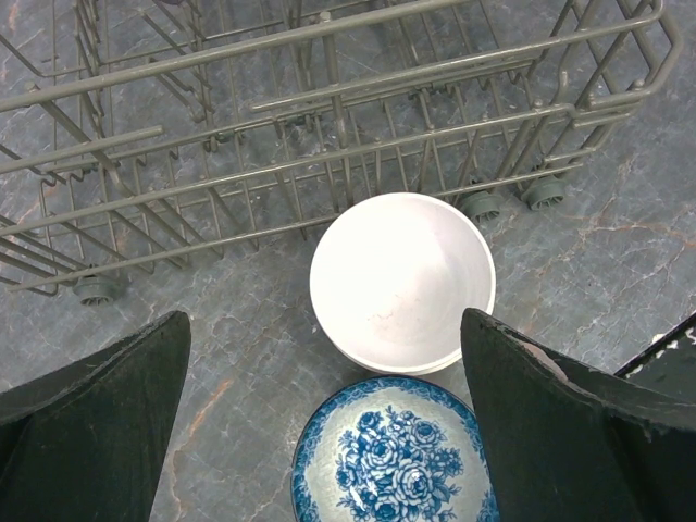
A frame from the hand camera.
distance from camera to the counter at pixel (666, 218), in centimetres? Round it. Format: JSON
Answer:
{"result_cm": 39}
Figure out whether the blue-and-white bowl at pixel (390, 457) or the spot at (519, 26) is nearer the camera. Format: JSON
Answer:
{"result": "blue-and-white bowl at pixel (390, 457)"}
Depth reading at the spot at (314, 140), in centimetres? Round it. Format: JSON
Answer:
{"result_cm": 44}
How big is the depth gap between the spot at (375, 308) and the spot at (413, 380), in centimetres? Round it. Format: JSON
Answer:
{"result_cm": 5}
